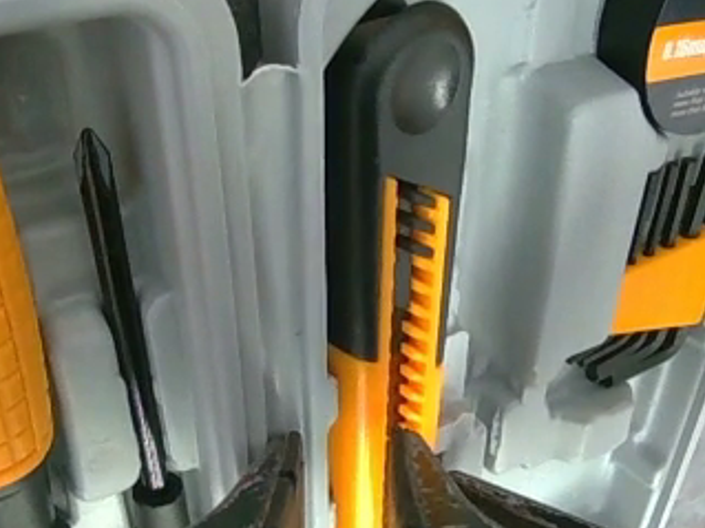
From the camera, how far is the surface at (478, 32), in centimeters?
14.7cm
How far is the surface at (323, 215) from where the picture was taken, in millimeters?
128mm
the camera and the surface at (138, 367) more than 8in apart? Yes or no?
no
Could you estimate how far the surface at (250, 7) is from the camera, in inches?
5.1in
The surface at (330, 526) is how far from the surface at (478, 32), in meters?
0.097m
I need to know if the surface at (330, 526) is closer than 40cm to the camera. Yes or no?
yes
